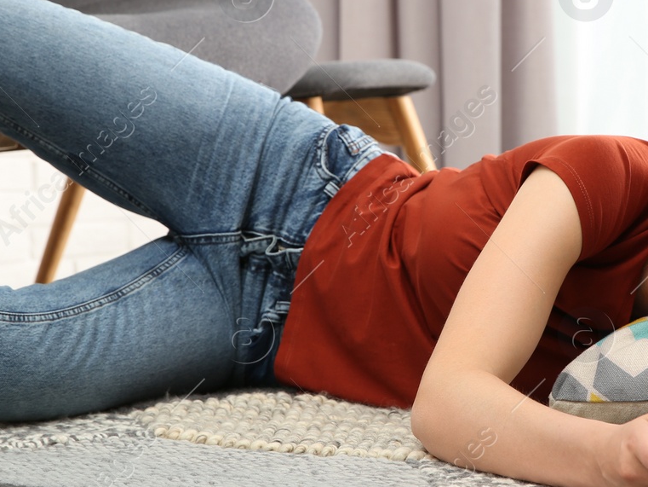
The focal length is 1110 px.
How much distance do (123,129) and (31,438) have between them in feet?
0.98

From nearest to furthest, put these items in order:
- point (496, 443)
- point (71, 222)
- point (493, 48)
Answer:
point (496, 443) < point (71, 222) < point (493, 48)

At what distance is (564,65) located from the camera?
2.42m

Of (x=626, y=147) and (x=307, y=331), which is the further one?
(x=307, y=331)

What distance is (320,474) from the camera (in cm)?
79

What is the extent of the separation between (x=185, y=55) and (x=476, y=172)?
0.33 m

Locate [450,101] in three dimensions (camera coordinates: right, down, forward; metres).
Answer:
(0.29, -0.32, 2.51)

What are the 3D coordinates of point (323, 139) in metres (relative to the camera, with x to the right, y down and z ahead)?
(0.00, -0.10, 1.08)

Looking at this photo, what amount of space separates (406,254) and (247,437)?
0.20 metres

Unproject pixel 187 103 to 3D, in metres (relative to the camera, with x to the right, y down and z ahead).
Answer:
(-0.13, -0.13, 1.07)

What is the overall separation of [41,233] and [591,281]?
5.50 feet

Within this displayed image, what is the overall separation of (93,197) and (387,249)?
5.06ft

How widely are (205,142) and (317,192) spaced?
0.12 m

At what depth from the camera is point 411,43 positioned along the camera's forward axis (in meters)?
2.58

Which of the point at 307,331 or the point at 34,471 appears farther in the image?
the point at 307,331

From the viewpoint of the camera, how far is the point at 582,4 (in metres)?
2.37

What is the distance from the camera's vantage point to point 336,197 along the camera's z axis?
1055 millimetres

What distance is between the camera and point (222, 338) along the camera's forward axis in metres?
1.08

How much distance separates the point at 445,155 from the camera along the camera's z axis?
2.56m

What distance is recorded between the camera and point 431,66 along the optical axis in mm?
2602

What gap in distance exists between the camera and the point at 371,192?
1039 millimetres

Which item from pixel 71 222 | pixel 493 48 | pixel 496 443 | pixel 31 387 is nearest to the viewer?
pixel 496 443
